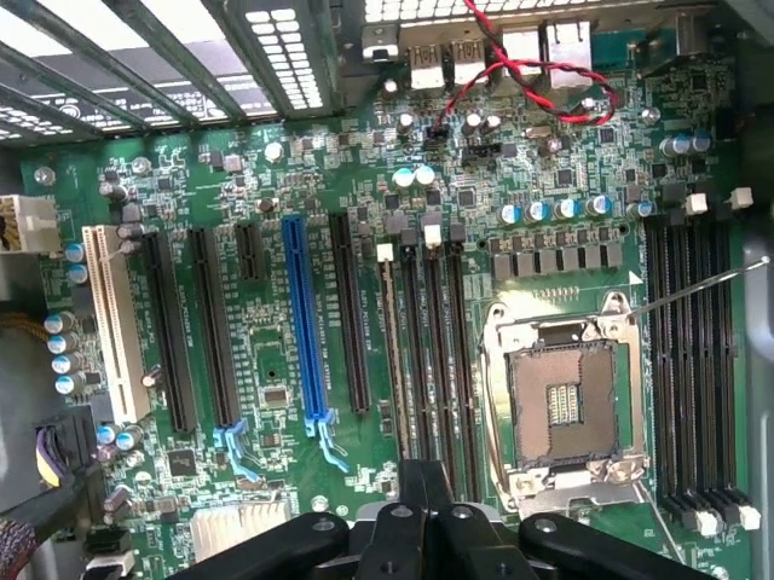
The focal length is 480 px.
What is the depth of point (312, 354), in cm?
21.2
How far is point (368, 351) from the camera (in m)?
0.22
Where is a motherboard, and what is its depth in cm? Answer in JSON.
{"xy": [296, 307], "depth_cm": 21.0}
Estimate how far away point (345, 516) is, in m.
0.23
